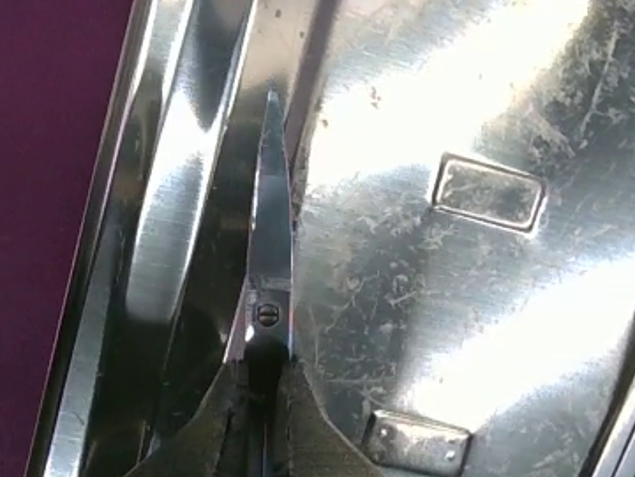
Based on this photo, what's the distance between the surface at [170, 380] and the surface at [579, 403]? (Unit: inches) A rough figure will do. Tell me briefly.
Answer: Around 4 in.
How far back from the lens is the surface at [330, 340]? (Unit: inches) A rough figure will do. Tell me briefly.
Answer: Roughly 6 in.
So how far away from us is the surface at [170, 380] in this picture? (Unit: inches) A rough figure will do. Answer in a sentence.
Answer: It's roughly 6 in from the lens.
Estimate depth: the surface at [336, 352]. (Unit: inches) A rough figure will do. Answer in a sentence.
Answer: It's roughly 6 in from the lens.
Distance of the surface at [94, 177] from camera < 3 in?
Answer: no
